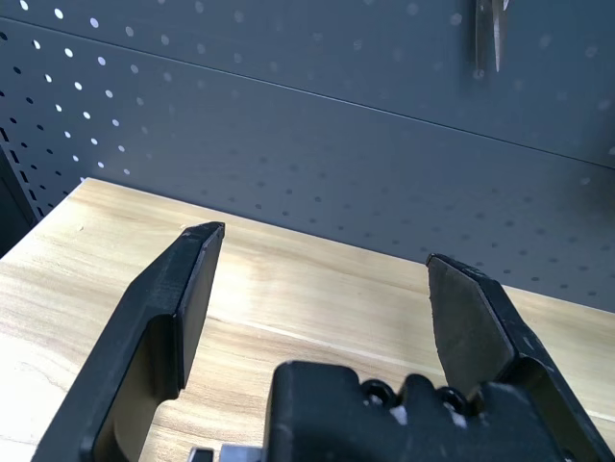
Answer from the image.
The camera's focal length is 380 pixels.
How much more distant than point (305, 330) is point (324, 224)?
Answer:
About 2.7 inches
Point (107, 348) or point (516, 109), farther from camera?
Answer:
Point (516, 109)
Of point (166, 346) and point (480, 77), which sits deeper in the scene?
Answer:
Point (480, 77)
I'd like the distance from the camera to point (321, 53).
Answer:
About 8.9 inches
